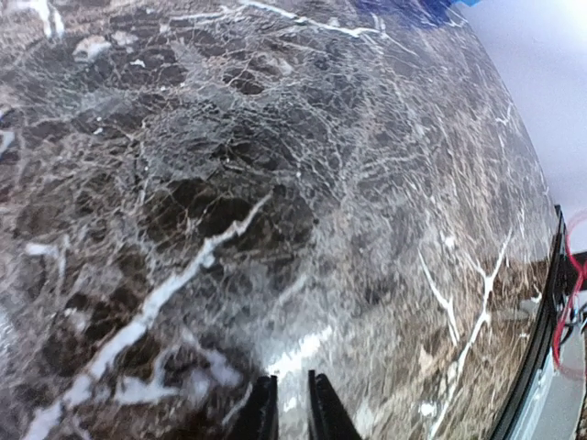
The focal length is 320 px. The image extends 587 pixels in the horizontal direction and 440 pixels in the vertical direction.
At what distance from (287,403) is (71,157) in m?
0.12

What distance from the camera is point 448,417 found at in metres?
0.15

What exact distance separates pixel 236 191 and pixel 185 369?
6.7 cm

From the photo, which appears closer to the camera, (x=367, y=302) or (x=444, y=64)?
(x=367, y=302)

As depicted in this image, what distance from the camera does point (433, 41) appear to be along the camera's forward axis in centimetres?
27.8

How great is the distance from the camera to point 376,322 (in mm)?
139

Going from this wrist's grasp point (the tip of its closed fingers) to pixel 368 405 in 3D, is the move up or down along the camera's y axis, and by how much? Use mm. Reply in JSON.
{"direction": "down", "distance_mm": 32}

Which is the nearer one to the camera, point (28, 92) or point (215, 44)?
point (28, 92)

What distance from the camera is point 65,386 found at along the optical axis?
71 millimetres

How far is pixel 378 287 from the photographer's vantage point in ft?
0.47

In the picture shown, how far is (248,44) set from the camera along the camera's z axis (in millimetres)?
139

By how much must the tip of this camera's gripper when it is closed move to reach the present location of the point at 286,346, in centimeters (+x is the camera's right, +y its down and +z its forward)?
(-0.2, -0.7, 2.1)

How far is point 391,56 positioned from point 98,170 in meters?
0.22

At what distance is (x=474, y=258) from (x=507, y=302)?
7.7 cm

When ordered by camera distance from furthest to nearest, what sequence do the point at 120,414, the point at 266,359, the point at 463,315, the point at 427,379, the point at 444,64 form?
the point at 444,64 > the point at 463,315 > the point at 427,379 > the point at 266,359 > the point at 120,414

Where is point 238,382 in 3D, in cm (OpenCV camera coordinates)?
(-1.7, 5.7, 10.1)

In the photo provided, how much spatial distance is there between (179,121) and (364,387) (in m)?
0.14

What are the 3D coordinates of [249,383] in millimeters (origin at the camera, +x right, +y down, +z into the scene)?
(-13, 58, 103)

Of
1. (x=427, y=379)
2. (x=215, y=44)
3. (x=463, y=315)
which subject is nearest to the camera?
(x=215, y=44)

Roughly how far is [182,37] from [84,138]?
66mm

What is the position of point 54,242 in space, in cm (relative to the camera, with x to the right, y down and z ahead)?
(-7.3, 0.7, 8.0)

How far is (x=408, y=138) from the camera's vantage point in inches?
7.46

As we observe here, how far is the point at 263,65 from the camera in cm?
14.1

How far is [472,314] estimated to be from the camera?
0.19 metres

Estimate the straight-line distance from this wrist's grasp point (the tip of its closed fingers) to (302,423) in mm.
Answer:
31

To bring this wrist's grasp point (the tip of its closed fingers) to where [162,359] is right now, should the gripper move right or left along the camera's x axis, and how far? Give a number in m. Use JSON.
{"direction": "left", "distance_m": 0.042}
